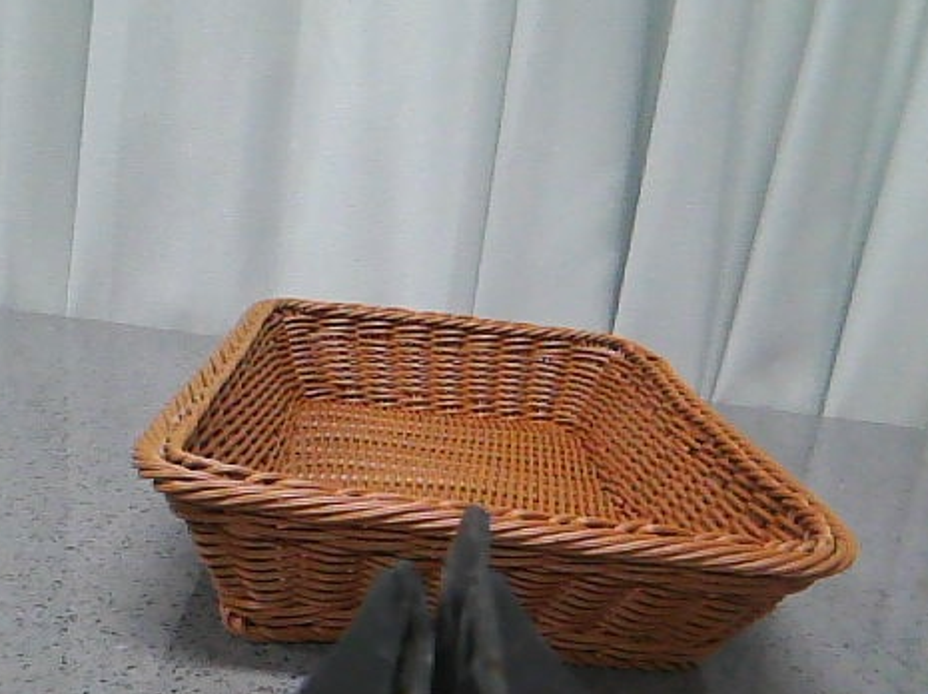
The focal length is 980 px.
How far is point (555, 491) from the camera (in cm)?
50.2
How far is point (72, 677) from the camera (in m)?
0.305
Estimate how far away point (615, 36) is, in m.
0.734
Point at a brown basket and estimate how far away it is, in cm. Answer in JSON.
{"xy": [324, 453], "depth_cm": 51.6}
